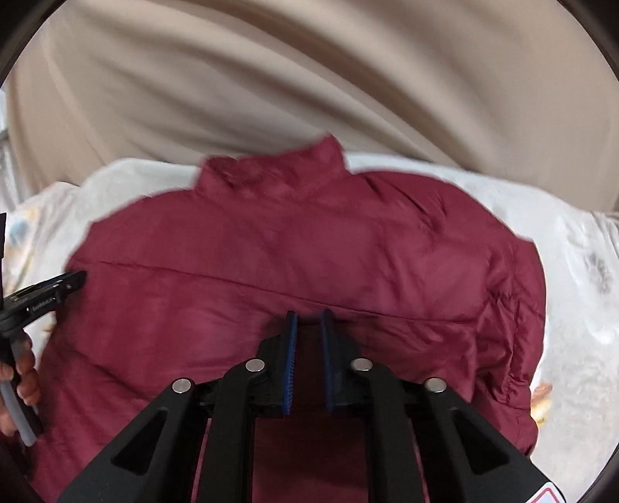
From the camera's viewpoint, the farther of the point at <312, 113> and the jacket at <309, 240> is the point at <312, 113>.
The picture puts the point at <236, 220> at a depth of 6.2 inches.
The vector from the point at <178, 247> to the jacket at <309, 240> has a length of 3.6 inches.
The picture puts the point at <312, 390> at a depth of 3.8 inches.
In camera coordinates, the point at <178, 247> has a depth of 5.8 inches.
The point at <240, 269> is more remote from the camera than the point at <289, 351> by 2.0 inches.
